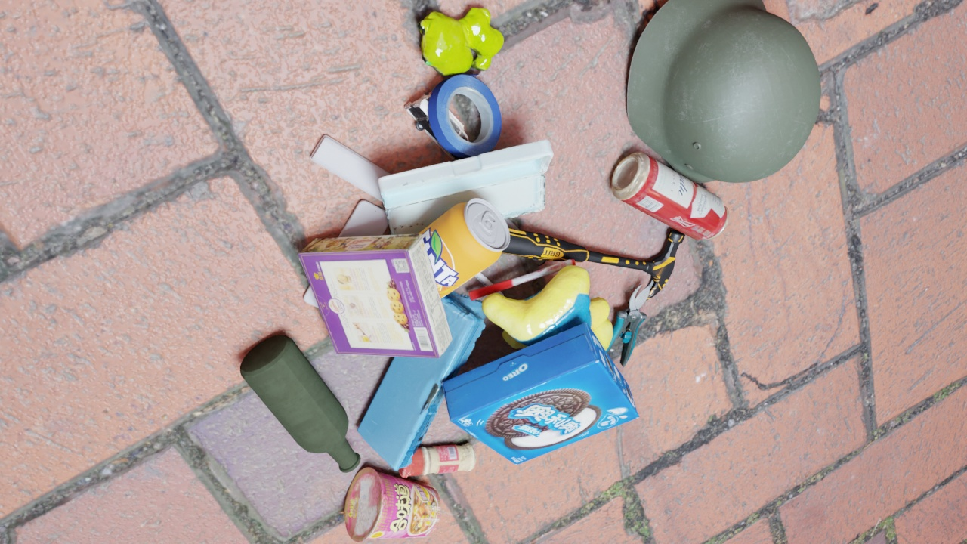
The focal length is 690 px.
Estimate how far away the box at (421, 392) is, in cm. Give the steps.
Edge pixels: (466, 296), (378, 454)
Real span ≈ 24.1 cm
Span in pixels = √((466 - 378)² + (454 - 296)²) = 181 px
Distance from the camera = focal length × real span / span in pixels = 690 × 24.1 / 181 = 91.9 cm
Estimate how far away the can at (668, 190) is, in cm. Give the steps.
Edge pixels: (614, 167), (724, 225)
Real span ≈ 16.6 cm
Span in pixels = √((724 - 614)² + (225 - 167)²) = 124 px
Distance from the camera = focal length × real span / span in pixels = 690 × 16.6 / 124 = 92.4 cm
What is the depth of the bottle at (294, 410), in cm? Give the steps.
Edge pixels: (255, 344), (354, 469)
Real span ≈ 20.0 cm
Span in pixels = √((354 - 255)² + (469 - 344)²) = 159 px
Distance from the camera = focal length × real span / span in pixels = 690 × 20.0 / 159 = 86.8 cm
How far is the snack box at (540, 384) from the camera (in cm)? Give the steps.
Edge pixels: (450, 420), (609, 354)
Real span ≈ 22.5 cm
Span in pixels = √((609 - 450)² + (420 - 354)²) = 172 px
Distance from the camera = focal length × real span / span in pixels = 690 × 22.5 / 172 = 90.3 cm
